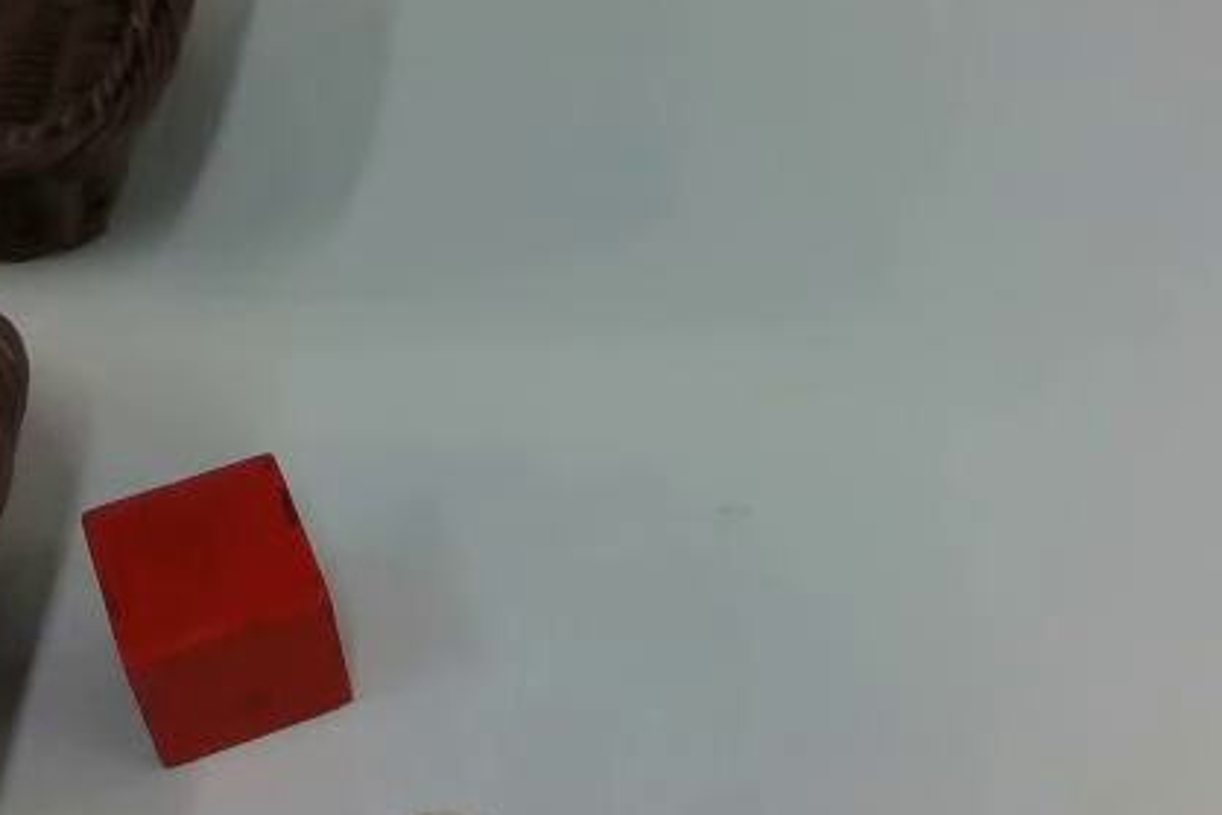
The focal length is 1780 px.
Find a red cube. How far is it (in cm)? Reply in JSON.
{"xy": [217, 606], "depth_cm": 41.1}
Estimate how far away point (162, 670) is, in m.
0.41
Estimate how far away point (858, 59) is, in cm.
60.7
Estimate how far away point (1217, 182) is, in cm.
56.1
